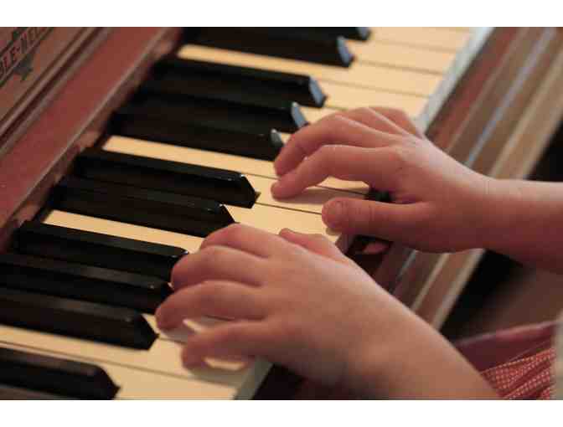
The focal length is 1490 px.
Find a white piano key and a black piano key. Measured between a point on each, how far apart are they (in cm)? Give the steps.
White piano key: pixel (214, 159), depth ≈ 77.6 cm
Black piano key: pixel (140, 207), depth ≈ 73.3 cm
Offset across the image ≈ 4.2 cm
Depth offset = 77.6 - 73.3 = 4.3 cm
Distance = √(offset across the image² + depth offset²) = √(4.2² + 4.3²) = 6.0 cm
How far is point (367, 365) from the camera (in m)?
0.64
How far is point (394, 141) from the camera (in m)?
0.74
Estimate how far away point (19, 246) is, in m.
0.72
